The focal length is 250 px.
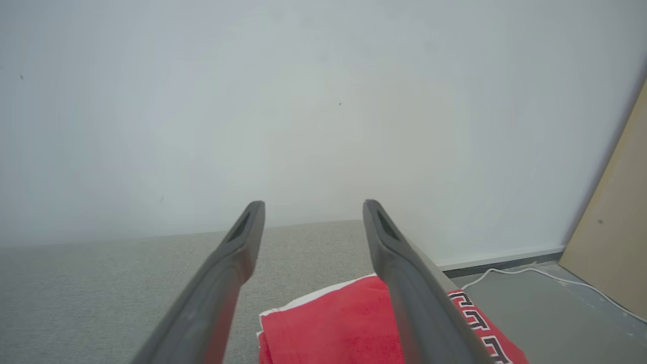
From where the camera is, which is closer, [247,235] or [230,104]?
[247,235]

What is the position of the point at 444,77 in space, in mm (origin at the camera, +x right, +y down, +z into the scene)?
(266, -223, 531)

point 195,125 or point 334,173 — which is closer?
point 195,125

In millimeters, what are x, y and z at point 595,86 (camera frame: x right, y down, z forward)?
(733, -251, 620)

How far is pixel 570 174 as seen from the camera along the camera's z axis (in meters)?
0.724

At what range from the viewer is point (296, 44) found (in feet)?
1.478

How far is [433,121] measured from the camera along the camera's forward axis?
1.843 feet

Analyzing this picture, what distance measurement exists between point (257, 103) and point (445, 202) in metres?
0.527

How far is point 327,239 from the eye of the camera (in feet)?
1.223

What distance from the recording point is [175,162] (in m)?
0.482

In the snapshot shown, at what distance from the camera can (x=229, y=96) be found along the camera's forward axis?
18.05 inches

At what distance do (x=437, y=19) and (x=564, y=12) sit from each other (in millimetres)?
341

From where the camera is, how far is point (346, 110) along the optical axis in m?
0.513

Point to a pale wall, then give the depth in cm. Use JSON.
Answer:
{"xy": [303, 100], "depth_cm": 49.0}

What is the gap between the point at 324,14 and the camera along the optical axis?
1.461ft

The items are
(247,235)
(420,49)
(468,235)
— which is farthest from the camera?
(468,235)

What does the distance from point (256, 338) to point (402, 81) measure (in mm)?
511

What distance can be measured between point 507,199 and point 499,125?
23.5 cm
